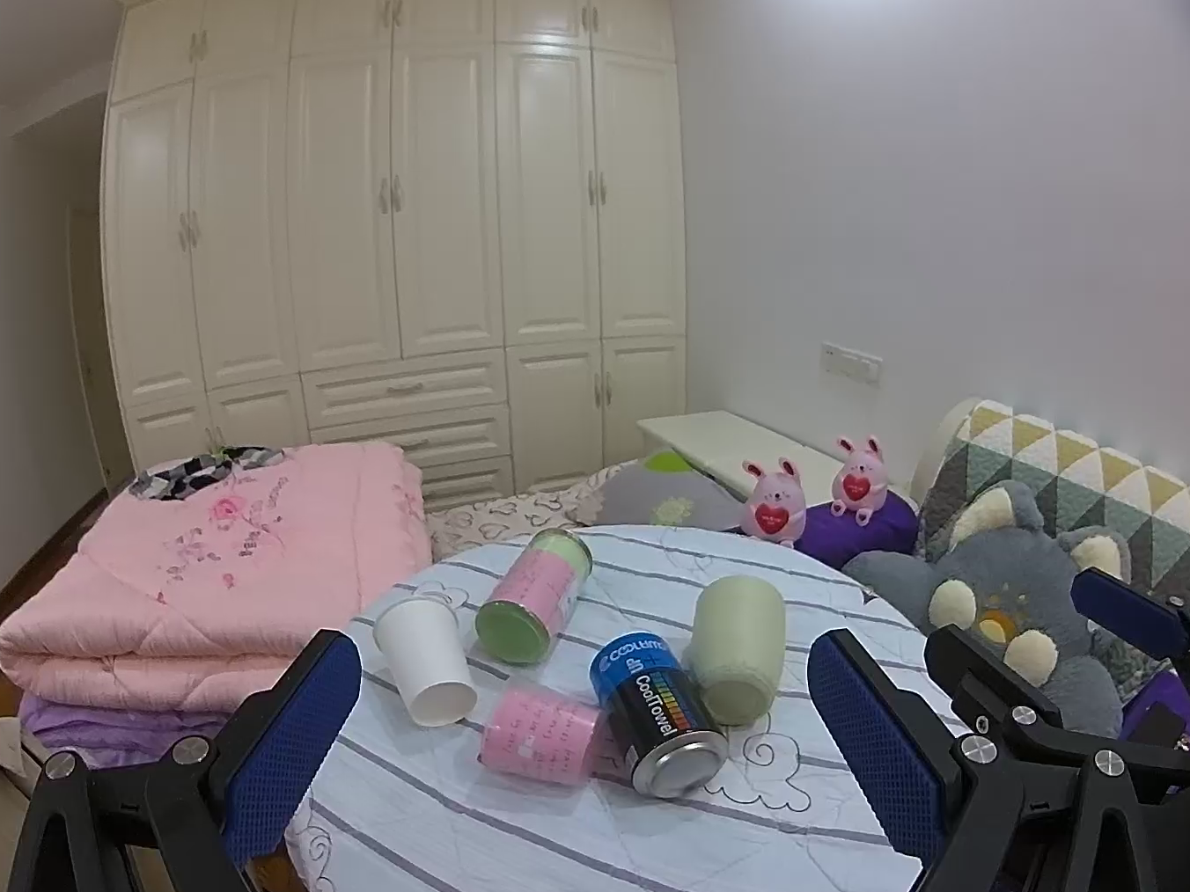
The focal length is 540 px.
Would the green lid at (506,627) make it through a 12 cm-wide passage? yep
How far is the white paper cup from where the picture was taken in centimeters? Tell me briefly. Estimated at 38.6 cm.
